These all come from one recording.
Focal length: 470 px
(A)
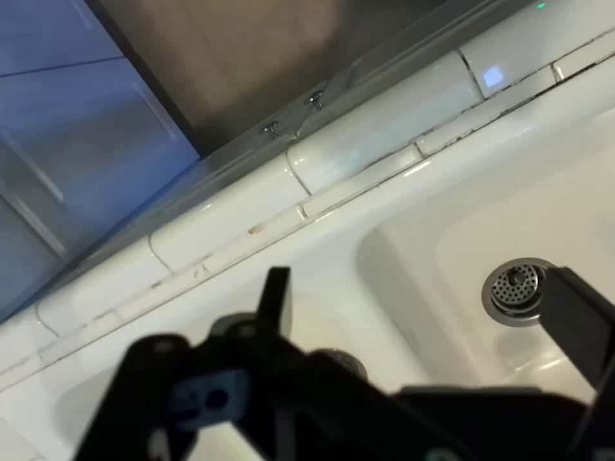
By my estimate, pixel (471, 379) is 70.1 centimeters from the camera.
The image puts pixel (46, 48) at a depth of 94.7 centimeters.
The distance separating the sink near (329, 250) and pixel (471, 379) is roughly 40.5 centimeters.
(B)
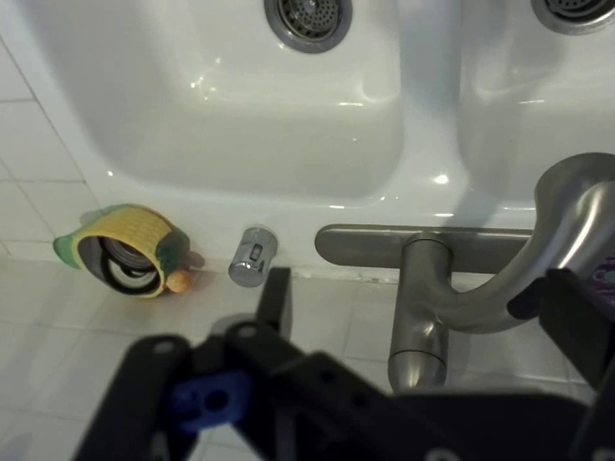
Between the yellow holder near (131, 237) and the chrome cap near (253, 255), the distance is 14.0 centimeters.
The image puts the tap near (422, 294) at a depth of 41.5 centimeters.
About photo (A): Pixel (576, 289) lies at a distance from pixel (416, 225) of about 48.7 centimeters.
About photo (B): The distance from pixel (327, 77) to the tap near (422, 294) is 35.6 centimeters.
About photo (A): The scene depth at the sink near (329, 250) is 43.8 centimeters.
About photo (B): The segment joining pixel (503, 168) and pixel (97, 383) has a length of 50.0 centimeters.
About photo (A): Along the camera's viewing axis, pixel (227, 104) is 128.0 centimeters out.
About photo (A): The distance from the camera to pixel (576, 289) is 13.5 centimeters.
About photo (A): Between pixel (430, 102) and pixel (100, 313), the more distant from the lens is pixel (100, 313).
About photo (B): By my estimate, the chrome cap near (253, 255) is 52.7 centimeters from the camera.
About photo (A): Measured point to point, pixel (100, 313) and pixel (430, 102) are 37.8 centimeters apart.
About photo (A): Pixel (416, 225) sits 61.7 centimeters from the camera.
